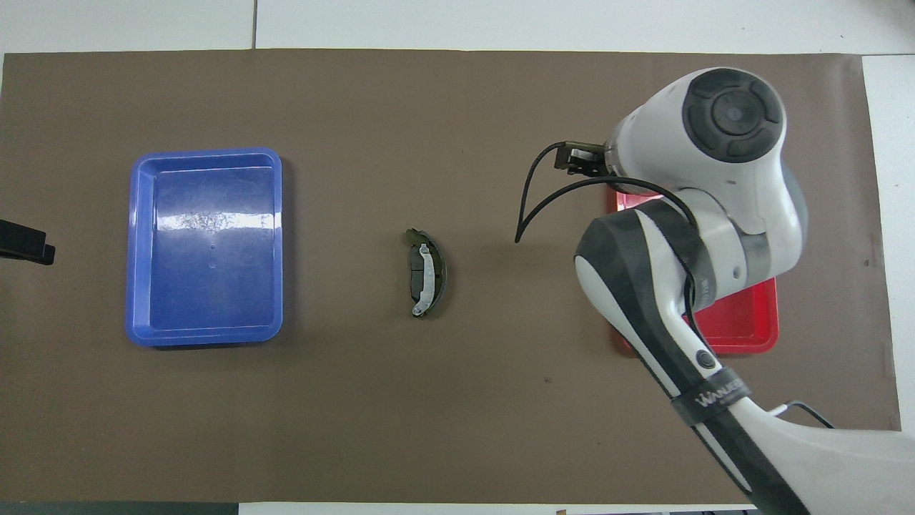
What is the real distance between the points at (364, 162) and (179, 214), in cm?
34.1
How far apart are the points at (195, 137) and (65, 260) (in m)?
0.307
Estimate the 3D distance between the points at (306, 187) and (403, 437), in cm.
46.8
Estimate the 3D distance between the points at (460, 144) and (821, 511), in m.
0.719
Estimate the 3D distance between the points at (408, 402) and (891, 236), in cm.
89.0
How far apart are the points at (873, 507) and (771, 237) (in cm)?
18.3
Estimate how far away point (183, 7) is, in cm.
91.9
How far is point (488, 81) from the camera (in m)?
0.892
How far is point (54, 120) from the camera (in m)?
0.888
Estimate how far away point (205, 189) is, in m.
0.874
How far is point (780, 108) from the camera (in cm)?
33.9
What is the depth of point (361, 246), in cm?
86.1
